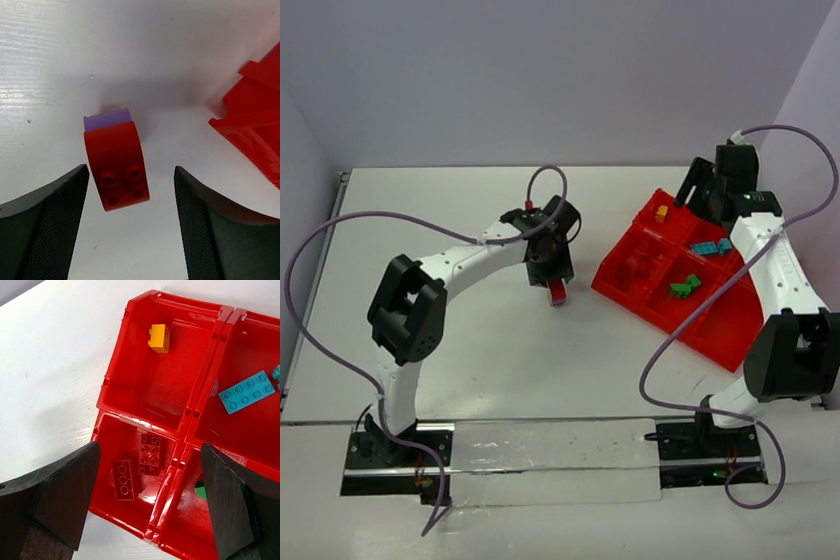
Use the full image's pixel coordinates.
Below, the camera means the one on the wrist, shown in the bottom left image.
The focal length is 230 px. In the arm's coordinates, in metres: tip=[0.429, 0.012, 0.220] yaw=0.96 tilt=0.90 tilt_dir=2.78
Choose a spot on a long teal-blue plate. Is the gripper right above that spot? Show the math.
Long teal-blue plate: pixel (247, 391)
Where the gripper would land: (184, 434)
Offset right in the image ≈ 0.070 m
Offset up in the image ≈ 0.052 m
Image right, in the arm's axes = (cos(yaw), sin(yaw)) = (cos(0.96), sin(0.96)) = (0.574, 0.819)
Image up, in the arm's axes = (-sin(yaw), cos(yaw)) = (-0.819, 0.574)
Move = offset right · image right + offset up · image up = 0.070 · (0.574, 0.819) + 0.052 · (-0.819, 0.574) = (-0.002, 0.087) m
Goal = tip + move = (0.429, 0.012) + (-0.002, 0.087) = (0.427, 0.099) m
Length of the move = √((-0.002)² + 0.087²) = 0.087 m
Lined up (within 0.02 m)? 0.087 ≥ 0.02, so no
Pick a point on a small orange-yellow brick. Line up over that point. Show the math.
Small orange-yellow brick: pixel (159, 337)
Where the gripper would land: (184, 434)
Offset right in the image ≈ -0.045 m
Offset up in the image ≈ 0.129 m
Image right, in the arm's axes = (cos(yaw), sin(yaw)) = (cos(0.96), sin(0.96)) = (0.574, 0.819)
Image up, in the arm's axes = (-sin(yaw), cos(yaw)) = (-0.819, 0.574)
Move = offset right · image right + offset up · image up = -0.045 · (0.574, 0.819) + 0.129 · (-0.819, 0.574) = (-0.131, 0.037) m
Goal = tip + move = (0.429, 0.012) + (-0.131, 0.037) = (0.298, 0.049) m
Length of the move = √((-0.131)² + 0.037²) = 0.136 m
Lined up before moving (within 0.02 m)? 0.136 ≥ 0.02, so no
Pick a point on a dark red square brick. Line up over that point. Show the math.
Dark red square brick: pixel (150, 453)
Where the gripper would land: (184, 434)
Offset right in the image ≈ -0.066 m
Offset up in the image ≈ -0.036 m
Image right, in the arm's axes = (cos(yaw), sin(yaw)) = (cos(0.96), sin(0.96)) = (0.574, 0.819)
Image up, in the arm's axes = (-sin(yaw), cos(yaw)) = (-0.819, 0.574)
Move = offset right · image right + offset up · image up = -0.066 · (0.574, 0.819) + (-0.036) · (-0.819, 0.574) = (-0.008, -0.075) m
Goal = tip + move = (0.429, 0.012) + (-0.008, -0.075) = (0.421, -0.063) m
Length of the move = √((-0.008)² + (-0.075)²) = 0.075 m
Lined up before moving (within 0.02 m)? 0.075 ≥ 0.02, so no
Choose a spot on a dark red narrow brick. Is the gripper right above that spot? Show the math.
Dark red narrow brick: pixel (122, 480)
Where the gripper would land: (184, 434)
Offset right in the image ≈ -0.113 m
Offset up in the image ≈ -0.081 m
Image right, in the arm's axes = (cos(yaw), sin(yaw)) = (cos(0.96), sin(0.96)) = (0.574, 0.819)
Image up, in the arm's axes = (-sin(yaw), cos(yaw)) = (-0.819, 0.574)
Move = offset right · image right + offset up · image up = -0.113 · (0.574, 0.819) + (-0.081) · (-0.819, 0.574) = (0.001, -0.139) m
Goal = tip + move = (0.429, 0.012) + (0.001, -0.139) = (0.430, -0.127) m
Length of the move = √(0.001² + (-0.139)²) = 0.139 m
Lined up (within 0.02 m)? 0.139 ≥ 0.02, so no
